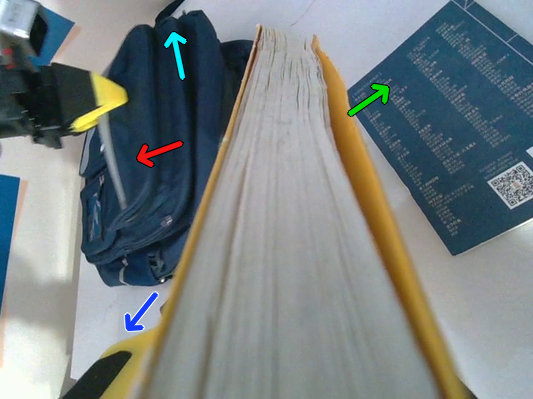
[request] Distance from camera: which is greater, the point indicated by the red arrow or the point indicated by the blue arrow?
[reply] point indicated by the blue arrow
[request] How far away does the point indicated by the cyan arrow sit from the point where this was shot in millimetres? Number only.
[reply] 352
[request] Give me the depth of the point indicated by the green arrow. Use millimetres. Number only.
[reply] 301
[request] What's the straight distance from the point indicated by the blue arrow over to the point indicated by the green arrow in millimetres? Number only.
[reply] 544
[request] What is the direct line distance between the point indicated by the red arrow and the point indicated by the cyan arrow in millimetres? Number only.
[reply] 143
